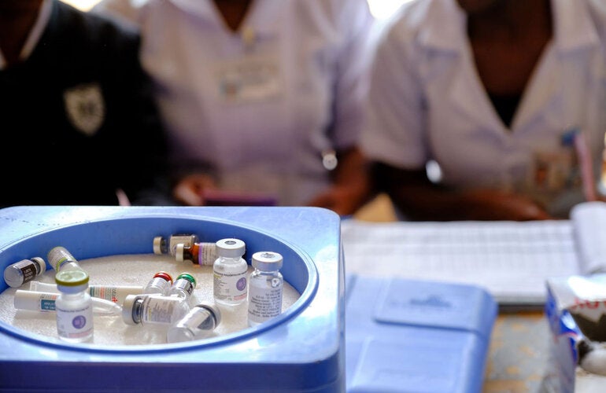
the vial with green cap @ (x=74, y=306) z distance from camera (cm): 57.4
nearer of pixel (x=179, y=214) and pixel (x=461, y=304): pixel (x=179, y=214)
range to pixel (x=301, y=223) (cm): 64.4
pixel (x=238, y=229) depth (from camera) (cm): 64.5
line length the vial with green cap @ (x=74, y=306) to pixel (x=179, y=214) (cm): 10.9
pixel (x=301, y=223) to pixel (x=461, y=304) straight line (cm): 17.4
